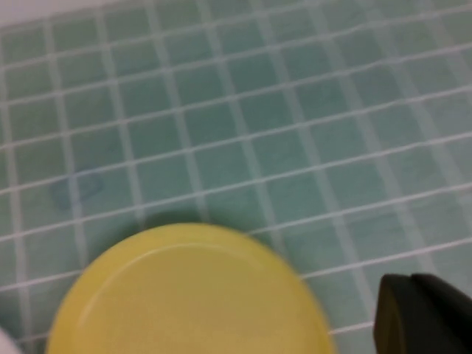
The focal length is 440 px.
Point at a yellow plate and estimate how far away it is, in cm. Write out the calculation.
Location: (187, 295)
Opposite edges: (71, 288), (307, 288)
Size in pixels = 307 - 71 = 236 px
Real size ~ 17.6 cm
Distance from the camera = focal length * real size / size in pixels = 440 * 17.6 / 236 = 32.8 cm
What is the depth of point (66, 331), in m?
0.33
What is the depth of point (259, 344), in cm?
33.1
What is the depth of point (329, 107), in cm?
40.3
